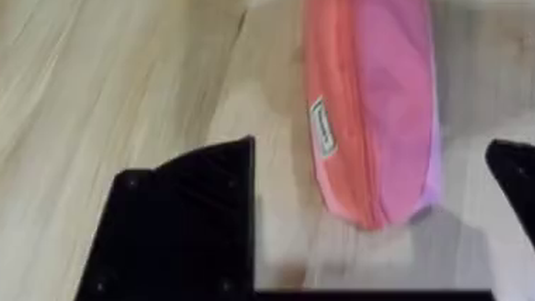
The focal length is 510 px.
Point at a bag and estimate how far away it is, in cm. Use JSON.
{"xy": [368, 37], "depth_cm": 30.0}
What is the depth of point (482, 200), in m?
0.342
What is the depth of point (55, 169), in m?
0.377
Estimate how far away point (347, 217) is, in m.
0.325
